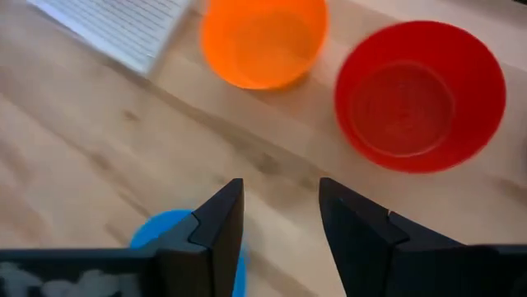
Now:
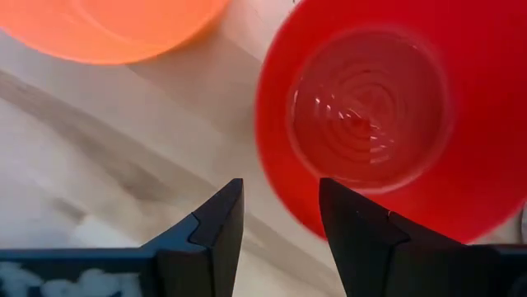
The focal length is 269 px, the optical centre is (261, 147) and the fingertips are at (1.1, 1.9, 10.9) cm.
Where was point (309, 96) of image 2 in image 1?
[364, 104]
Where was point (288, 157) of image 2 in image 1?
[355, 135]
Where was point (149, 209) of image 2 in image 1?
[271, 179]
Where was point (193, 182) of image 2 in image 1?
[297, 161]
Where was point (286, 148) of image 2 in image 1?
[353, 131]
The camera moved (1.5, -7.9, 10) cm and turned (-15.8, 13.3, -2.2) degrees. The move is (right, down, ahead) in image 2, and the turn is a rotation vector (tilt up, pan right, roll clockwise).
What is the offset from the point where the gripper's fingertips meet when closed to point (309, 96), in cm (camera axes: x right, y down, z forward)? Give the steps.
In image 1: (364, 104)
Lens distortion: small
Without the rotation = (364, 104) rotated by (15.8, -13.3, 2.2) degrees = (305, 30)
Parallax in y = 30 - 96 = -66 px
Pixels from centre = 30 - 147 = -117 px
Depth = (focal length × move down - pixels from centre × move ahead) / parallax = (269 × (-7.9) - (-117) × 10) / (-66) = (-2125.1 - (-1170)) / (-66) = -955.1 / (-66) = 14.5 cm
Right of the camera = (x - centre x) × depth / focal length = (309 - 261) × 14.5 / 269 = 2.6 cm
Down from the camera = (y - centre y) × depth / focal length = (96 - 147) × 14.5 / 269 = -2.7 cm
From the fingertips = (right, down, depth) - fingertips = (2.6, -2.7, 14.5) - (1.1, 1.9, 10.9) = (1.5, -4.6, 3.6) cm
If I closed now, would that point be between the fingertips? no
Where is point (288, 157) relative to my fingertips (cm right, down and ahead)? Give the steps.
In image 1: (355, 135)
Lens distortion: small
Without the rotation = (355, 135) rotated by (15.8, -13.3, 2.2) degrees = (293, 63)
Parallax in y = 63 - 157 = -94 px
Pixels from centre = 63 - 147 = -84 px
Depth = (focal length × move down - pixels from centre × move ahead) / parallax = (269 × (-7.9) - (-84) × 10) / (-94) = (-2125.1 - (-840)) / (-94) = -1285.1 / (-94) = 13.7 cm
Right of the camera = (x - centre x) × depth / focal length = (288 - 261) × 13.7 / 269 = 1.4 cm
Down from the camera = (y - centre y) × depth / focal length = (157 - 147) × 13.7 / 269 = 0.5 cm
From the fingertips = (right, down, depth) - fingertips = (1.4, 0.5, 13.7) - (1.1, 1.9, 10.9) = (0.3, -1.4, 2.8) cm
If I closed now, would that point be between the fingertips? no
